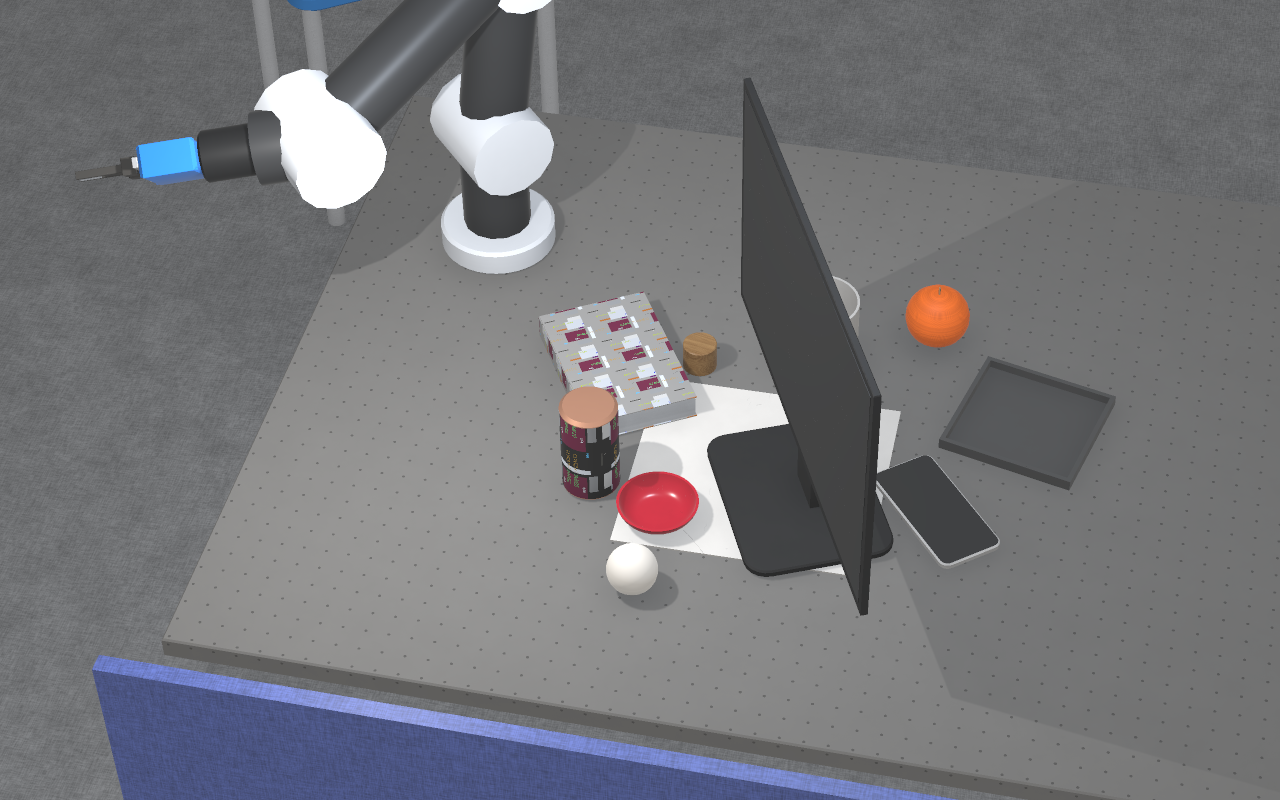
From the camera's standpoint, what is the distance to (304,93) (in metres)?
2.945

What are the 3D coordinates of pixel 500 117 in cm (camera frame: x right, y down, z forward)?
(-16.5, -33.4, 319.6)

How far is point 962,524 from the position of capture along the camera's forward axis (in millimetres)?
3003

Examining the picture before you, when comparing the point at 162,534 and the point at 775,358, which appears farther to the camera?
the point at 162,534

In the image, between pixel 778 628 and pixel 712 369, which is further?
pixel 712 369

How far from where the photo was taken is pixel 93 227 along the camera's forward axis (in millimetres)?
4446

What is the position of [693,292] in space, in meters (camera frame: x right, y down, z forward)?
(0.065, -0.131, 3.302)

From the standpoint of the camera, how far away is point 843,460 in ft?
9.063

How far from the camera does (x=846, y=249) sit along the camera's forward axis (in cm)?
335.4

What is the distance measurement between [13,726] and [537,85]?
1567 millimetres

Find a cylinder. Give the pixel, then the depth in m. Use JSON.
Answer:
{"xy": [699, 354], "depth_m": 3.170}

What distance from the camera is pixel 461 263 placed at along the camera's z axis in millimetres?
3335

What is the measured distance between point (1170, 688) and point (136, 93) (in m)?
2.493

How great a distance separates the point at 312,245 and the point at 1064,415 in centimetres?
165.6

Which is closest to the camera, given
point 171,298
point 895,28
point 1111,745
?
point 1111,745

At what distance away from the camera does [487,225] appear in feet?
10.868

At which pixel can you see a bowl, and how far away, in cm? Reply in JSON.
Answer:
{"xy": [657, 502], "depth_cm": 304.1}

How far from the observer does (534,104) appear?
4.661m

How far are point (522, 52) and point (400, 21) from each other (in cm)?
20.1
